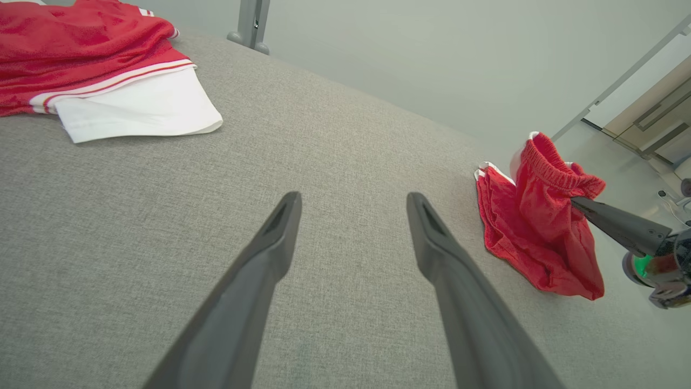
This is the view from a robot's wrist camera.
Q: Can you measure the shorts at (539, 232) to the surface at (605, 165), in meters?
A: It's about 2.884 meters.
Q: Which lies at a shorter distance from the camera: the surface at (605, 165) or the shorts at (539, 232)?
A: That's the shorts at (539, 232).
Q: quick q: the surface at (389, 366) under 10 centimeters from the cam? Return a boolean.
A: false
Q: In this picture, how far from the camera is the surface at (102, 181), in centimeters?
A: 18.7 centimeters, roughly.
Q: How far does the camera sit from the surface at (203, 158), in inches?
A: About 9.0 inches.
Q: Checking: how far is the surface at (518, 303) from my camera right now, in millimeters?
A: 274 millimeters or so.
